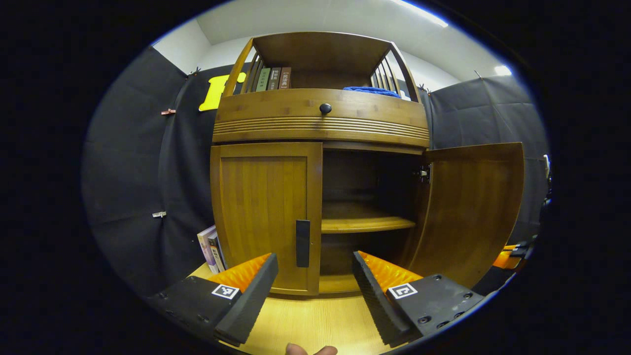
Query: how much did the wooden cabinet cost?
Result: Can't tell from the photo.
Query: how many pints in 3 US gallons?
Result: 3 US gallons is 24 US pints.
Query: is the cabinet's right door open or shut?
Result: The right door is swung open.
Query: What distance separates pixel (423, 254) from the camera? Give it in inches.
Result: 11.5
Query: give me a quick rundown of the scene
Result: A fisheye view shows a brown wooden cabinet with a drawer, lower doors and an open top section holding a few books. Dark curtains hang on both sides, and two black gripper jaws with orange tips and printed markers reach in from the bottom. A bit of a person's fingers shows at the bottom edge.
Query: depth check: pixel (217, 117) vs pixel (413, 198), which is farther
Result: pixel (413, 198)
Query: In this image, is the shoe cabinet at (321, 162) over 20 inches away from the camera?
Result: no
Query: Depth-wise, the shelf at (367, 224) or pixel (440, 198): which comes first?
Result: pixel (440, 198)
